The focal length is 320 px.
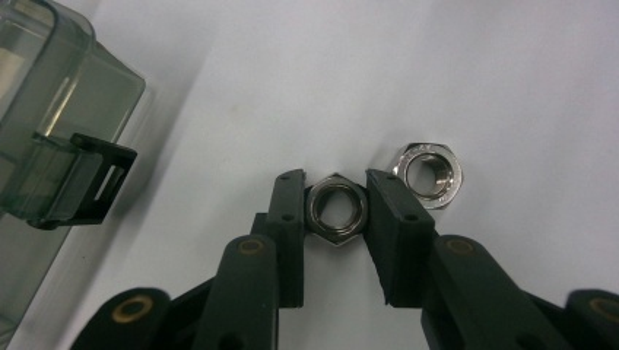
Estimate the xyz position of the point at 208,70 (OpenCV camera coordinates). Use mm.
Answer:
(-36, -37, 112)

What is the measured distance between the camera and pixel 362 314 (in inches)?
4.24

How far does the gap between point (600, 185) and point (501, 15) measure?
2.71 inches

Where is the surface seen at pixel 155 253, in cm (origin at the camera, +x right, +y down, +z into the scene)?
(-5.3, 2.7, 11.0)

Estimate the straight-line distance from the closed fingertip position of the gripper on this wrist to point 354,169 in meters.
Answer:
0.012

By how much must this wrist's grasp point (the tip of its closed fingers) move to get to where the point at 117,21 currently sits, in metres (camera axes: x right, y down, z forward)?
(-0.079, -0.063, 0.000)

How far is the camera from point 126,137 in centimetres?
11.2

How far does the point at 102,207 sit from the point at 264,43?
77mm

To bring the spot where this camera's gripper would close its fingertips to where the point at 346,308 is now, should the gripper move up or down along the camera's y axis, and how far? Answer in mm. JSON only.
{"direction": "down", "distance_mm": 38}

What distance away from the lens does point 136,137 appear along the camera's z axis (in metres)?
0.112

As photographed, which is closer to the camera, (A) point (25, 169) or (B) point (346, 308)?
(A) point (25, 169)

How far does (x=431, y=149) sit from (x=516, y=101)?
0.128 feet

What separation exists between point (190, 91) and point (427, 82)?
0.274 ft

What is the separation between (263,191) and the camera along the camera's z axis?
110 mm

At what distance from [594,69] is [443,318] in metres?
0.110

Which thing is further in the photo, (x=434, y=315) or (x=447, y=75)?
(x=447, y=75)

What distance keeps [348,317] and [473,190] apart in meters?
0.061

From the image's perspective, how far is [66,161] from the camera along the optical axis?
0.081 metres

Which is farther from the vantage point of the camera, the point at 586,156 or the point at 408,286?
the point at 586,156

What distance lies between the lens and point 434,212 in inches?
4.28

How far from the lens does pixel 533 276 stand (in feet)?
0.353

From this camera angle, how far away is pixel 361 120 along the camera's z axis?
111mm

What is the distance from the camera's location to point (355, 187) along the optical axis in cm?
9.0

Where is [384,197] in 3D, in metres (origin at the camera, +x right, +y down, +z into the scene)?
(0.018, 0.005, 0.077)

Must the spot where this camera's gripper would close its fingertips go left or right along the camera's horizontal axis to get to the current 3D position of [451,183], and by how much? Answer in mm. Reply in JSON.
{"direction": "right", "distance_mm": 36}
